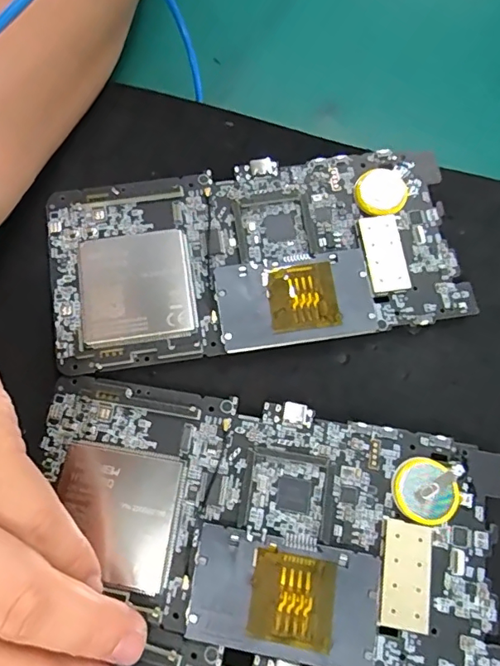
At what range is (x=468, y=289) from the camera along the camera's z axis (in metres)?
0.19

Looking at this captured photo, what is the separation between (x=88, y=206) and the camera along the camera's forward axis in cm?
19.2

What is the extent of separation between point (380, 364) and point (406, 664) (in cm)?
9.4

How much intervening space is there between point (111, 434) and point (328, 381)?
3.23 inches

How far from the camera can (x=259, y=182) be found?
0.20 metres

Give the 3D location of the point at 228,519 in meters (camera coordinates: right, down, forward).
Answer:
(-0.008, 0.062, 0.173)

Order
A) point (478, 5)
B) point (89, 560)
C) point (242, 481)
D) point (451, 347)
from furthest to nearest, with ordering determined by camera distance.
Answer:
point (478, 5), point (451, 347), point (242, 481), point (89, 560)

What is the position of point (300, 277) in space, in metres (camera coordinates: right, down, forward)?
(0.019, -0.021, 0.190)

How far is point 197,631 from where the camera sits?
6.40 inches

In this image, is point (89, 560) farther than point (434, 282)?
No

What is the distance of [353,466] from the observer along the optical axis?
17.8 centimetres

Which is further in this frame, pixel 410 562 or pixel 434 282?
pixel 434 282

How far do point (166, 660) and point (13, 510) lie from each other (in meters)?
0.07

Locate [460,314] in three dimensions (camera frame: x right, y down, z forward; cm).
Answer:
(7.9, -0.8, 19.5)

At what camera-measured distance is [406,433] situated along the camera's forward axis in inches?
7.09

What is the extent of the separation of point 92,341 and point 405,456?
0.12 meters

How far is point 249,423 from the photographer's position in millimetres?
181

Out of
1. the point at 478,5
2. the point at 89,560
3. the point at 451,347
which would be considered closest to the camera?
the point at 89,560

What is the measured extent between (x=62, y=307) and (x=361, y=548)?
0.438ft

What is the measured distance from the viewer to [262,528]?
0.566 feet

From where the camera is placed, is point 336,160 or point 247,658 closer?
point 247,658

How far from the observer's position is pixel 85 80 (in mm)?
191

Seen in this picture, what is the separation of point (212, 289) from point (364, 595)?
4.40 inches
